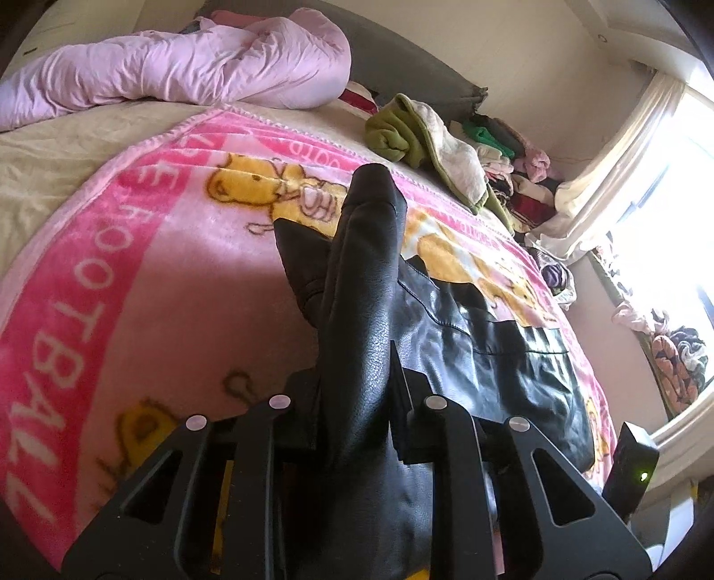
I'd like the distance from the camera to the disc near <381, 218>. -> Not in the image.
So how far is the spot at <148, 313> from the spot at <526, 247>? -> ~193.6 centimetres.
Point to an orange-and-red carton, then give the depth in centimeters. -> Not found.
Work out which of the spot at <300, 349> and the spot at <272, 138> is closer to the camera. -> The spot at <300, 349>.
